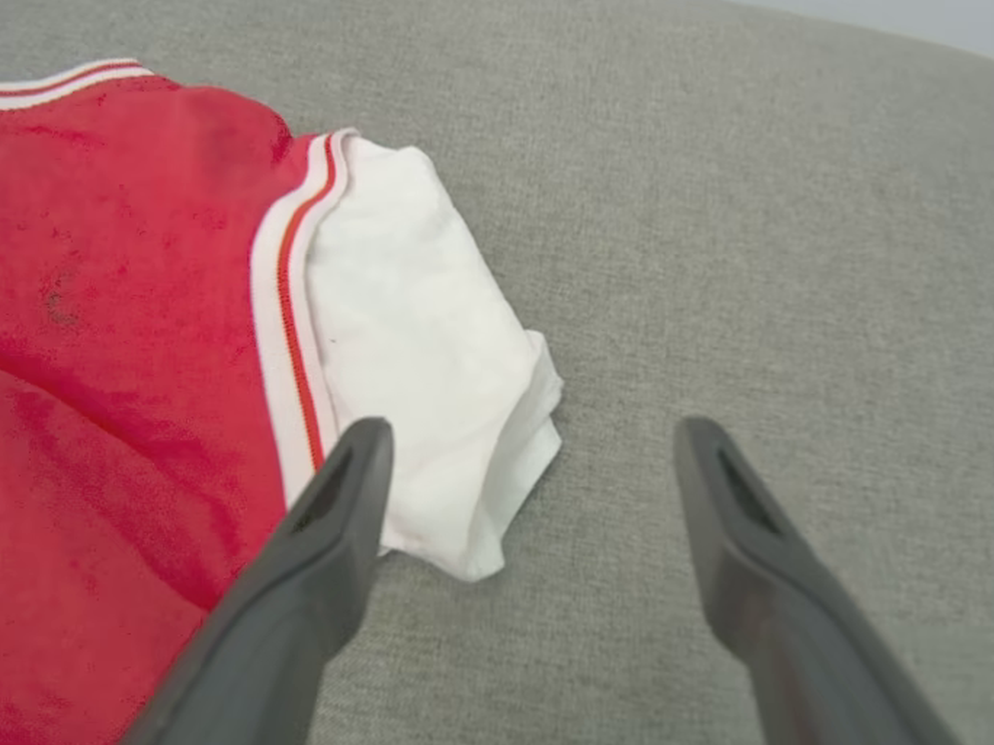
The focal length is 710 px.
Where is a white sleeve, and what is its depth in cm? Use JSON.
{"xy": [432, 363], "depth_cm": 19.3}
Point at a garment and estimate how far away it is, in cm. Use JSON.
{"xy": [12, 315], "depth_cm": 19.9}
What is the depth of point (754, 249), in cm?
25.4
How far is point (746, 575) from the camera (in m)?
0.08
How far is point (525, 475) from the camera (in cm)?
19.4
